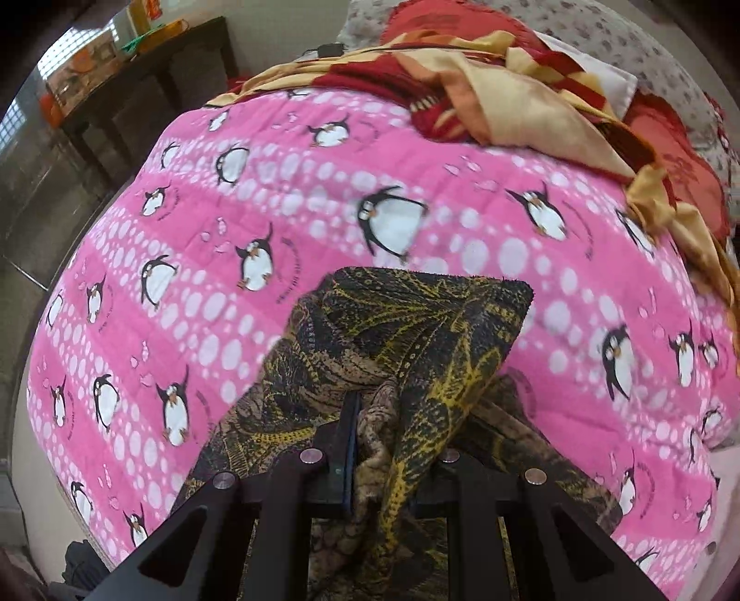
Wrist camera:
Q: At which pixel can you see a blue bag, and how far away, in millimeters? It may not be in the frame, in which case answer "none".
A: none
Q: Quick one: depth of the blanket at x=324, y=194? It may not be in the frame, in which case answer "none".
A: Approximately 202 millimetres.
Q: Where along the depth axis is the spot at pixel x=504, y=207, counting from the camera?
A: Approximately 163 millimetres.
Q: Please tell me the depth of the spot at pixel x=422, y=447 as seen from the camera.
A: Approximately 76 millimetres.
